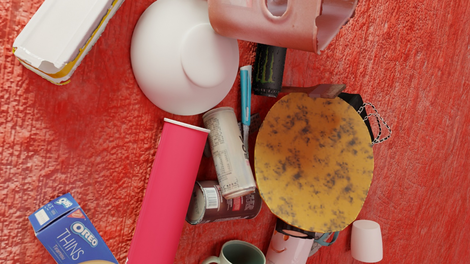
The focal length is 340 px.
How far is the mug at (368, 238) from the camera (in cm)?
92.3
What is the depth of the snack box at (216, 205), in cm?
56.1
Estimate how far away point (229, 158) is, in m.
0.50
